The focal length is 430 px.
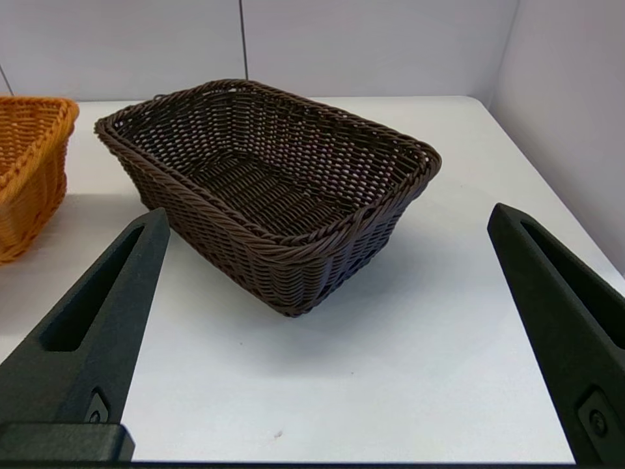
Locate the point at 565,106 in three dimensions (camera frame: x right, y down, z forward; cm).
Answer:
(34.4, -17.5, 60.6)

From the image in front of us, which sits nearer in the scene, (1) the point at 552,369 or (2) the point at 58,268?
(1) the point at 552,369

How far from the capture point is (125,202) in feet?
1.70

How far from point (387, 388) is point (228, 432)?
0.441ft

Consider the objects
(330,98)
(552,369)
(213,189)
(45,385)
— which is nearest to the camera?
(45,385)

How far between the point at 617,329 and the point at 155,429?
309 millimetres

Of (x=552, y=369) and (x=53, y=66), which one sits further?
(x=53, y=66)

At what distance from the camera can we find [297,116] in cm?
51.8

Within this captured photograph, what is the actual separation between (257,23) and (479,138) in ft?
1.34

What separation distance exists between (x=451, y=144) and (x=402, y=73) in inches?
6.93

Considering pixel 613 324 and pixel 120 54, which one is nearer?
pixel 613 324

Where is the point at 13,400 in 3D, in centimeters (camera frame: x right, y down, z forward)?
(-5.2, 2.9, 6.4)

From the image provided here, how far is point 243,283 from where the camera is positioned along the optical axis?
1.349 feet

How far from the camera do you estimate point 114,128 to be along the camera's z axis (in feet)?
1.46

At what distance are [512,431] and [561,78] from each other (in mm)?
500

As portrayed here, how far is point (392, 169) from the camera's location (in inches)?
17.87

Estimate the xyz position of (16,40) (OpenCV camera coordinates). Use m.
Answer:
(-0.522, -0.351, 0.661)

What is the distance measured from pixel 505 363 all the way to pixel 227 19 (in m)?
0.64

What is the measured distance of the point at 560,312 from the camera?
93 millimetres

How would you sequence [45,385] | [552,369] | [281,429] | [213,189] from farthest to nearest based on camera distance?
1. [213,189]
2. [281,429]
3. [552,369]
4. [45,385]

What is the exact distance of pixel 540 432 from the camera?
0.33 metres

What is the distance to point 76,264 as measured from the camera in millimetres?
429

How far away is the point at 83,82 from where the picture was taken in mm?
721
